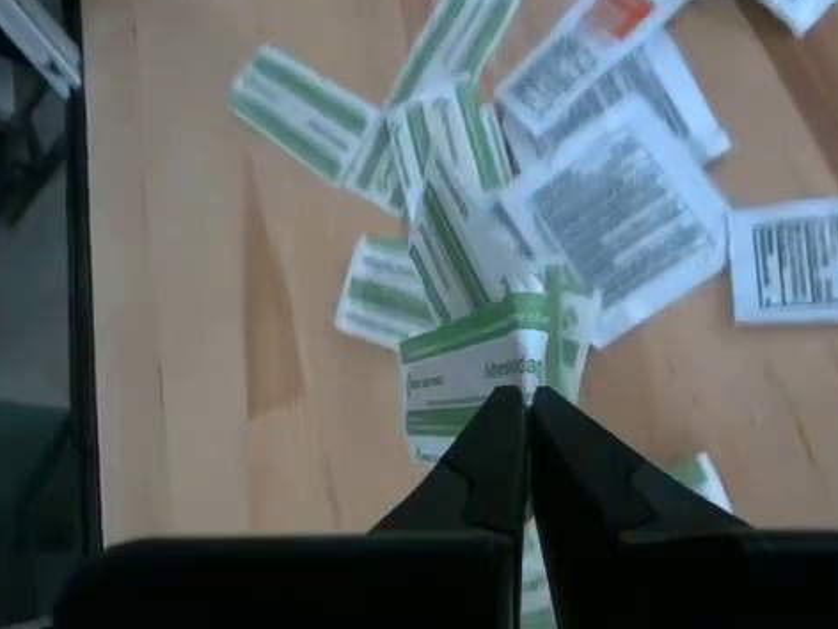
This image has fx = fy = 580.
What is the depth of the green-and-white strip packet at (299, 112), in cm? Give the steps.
Physical size ≈ 3.2 cm
Edges: (279, 142), (322, 79)
Apparent size = √((322 - 279)² + (142 - 79)²) = 76 px
Depth = focal length × physical size / apparent size = 580 × 3.2 / 76 = 24.4 cm
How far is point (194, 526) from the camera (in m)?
0.231
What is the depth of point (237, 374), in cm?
23.4
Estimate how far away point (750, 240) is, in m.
0.148
